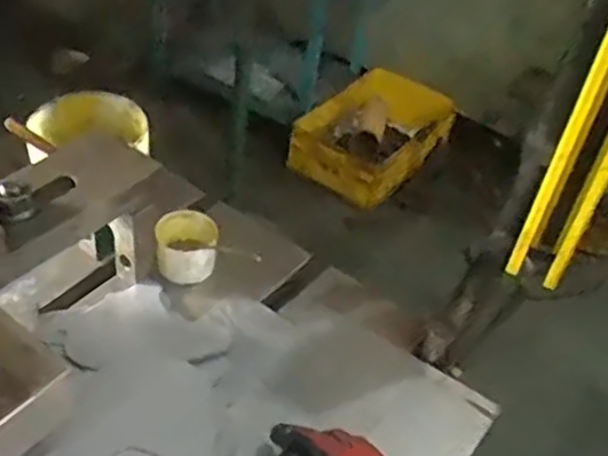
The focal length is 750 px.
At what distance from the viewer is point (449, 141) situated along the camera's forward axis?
2.368 m

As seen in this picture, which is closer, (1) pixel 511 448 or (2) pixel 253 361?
(2) pixel 253 361

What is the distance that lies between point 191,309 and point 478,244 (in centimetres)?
173.5

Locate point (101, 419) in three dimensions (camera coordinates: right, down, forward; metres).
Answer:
(-0.166, 0.159, 0.596)

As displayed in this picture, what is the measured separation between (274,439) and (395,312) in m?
0.254

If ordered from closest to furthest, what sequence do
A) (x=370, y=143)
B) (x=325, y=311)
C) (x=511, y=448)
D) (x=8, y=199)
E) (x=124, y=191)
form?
(x=8, y=199) < (x=124, y=191) < (x=325, y=311) < (x=511, y=448) < (x=370, y=143)

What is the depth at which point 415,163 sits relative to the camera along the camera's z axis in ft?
7.788

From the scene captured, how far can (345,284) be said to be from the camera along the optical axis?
0.792m

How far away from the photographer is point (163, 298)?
0.766 metres

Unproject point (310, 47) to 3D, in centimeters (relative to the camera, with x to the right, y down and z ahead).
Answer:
(1.7, -57.0, 241.0)

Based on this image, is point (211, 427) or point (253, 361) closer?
point (211, 427)

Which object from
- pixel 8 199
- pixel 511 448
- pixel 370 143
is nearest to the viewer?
pixel 8 199

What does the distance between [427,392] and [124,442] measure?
0.909 ft

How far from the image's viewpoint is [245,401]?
0.686 m

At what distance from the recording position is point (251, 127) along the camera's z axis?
2462 mm

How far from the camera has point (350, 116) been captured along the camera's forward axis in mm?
2416

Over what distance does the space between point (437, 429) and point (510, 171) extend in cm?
188.1

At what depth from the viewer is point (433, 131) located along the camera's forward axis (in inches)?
91.72

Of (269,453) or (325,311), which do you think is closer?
(269,453)

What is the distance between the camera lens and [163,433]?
2.027ft

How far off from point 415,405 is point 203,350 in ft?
0.666

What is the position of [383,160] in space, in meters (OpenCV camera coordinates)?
(0.234, -0.203, 2.345)

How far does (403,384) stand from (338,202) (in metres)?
1.902
